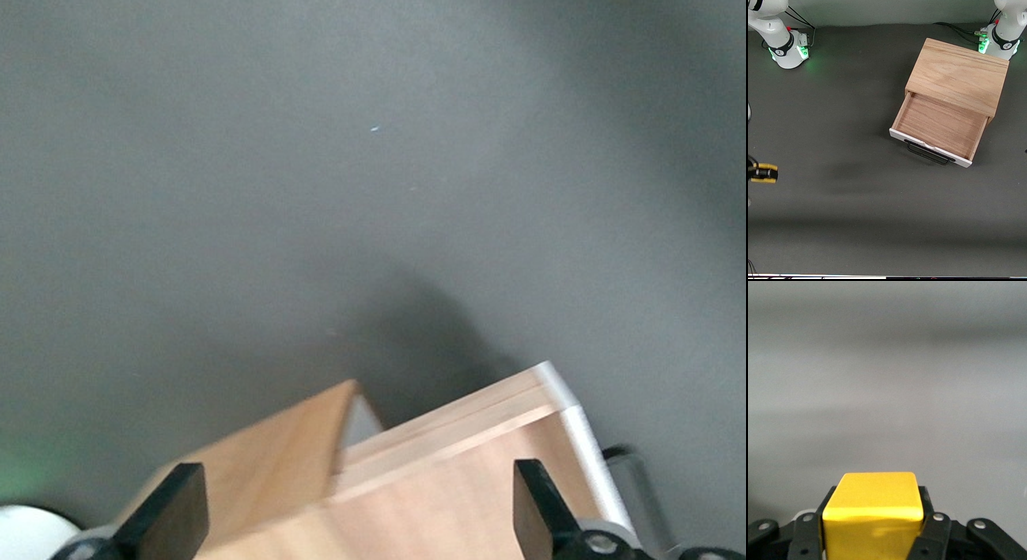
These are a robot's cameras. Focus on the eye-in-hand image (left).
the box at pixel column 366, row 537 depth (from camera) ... 17.8 inches.
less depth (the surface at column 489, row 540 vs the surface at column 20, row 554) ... The surface at column 489, row 540.
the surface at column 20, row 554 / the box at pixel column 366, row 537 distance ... 16.6 inches.
